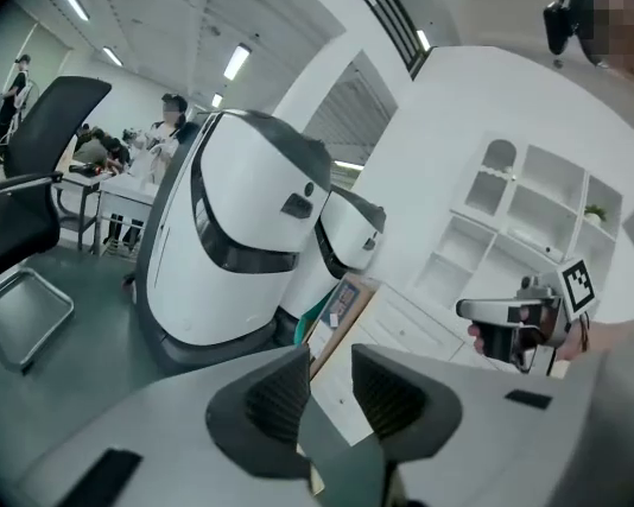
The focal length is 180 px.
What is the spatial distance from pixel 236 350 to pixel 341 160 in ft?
16.759

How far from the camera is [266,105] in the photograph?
3277mm

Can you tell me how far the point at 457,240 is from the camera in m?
1.018

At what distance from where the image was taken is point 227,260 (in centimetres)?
52.5

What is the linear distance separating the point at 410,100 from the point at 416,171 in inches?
41.35

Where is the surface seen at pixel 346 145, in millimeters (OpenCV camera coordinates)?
(636, -2466, 3680)

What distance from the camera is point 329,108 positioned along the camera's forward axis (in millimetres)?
2588

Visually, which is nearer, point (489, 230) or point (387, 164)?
point (489, 230)

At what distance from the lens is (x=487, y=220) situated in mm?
722

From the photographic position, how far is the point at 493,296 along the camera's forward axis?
0.798 m

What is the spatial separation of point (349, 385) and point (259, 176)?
92.0 centimetres

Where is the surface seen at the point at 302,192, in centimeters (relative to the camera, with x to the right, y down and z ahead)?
(-5.4, -21.4, 61.5)

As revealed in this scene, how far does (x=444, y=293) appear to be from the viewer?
3.307ft

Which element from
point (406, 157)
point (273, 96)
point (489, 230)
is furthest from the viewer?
point (273, 96)

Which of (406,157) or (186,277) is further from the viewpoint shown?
(406,157)

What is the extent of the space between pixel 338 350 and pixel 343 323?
146mm

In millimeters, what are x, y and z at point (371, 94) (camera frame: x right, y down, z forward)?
(601, -1864, 1627)

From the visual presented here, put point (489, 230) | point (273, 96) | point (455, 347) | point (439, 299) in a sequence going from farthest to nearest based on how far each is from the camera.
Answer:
point (273, 96)
point (439, 299)
point (489, 230)
point (455, 347)

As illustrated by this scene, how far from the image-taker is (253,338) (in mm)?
814

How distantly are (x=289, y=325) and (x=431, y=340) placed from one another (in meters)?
0.788

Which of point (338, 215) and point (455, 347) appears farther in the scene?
point (338, 215)

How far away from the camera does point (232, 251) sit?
0.526m

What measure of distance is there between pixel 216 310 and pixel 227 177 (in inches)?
17.13
